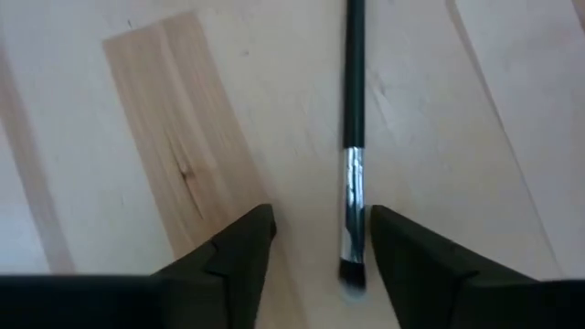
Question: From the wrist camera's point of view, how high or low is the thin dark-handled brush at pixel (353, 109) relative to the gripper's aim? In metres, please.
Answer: 0.040 m up.

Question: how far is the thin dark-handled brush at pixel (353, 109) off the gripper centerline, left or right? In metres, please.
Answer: 0.008 m right.

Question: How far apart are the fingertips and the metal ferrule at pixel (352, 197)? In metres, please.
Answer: 0.019 m.

